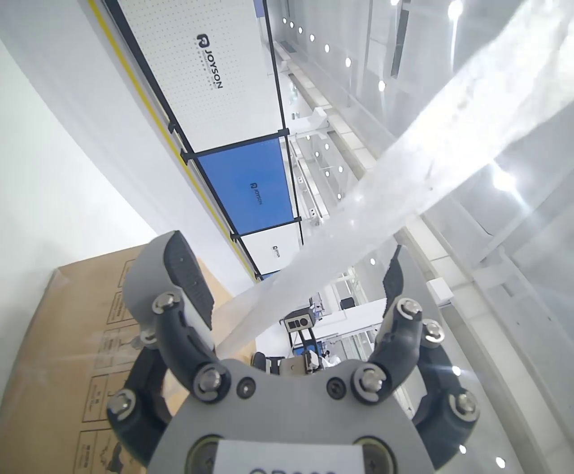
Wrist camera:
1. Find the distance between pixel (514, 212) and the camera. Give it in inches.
135.9 in.
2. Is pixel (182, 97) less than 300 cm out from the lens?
yes
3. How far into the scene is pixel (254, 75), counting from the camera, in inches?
The camera is 72.4 in from pixel (254, 75).
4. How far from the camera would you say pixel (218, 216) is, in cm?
Approximately 289.6 cm.
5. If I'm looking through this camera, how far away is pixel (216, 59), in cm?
Maybe 170.6 cm.
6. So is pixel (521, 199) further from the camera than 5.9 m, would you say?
no
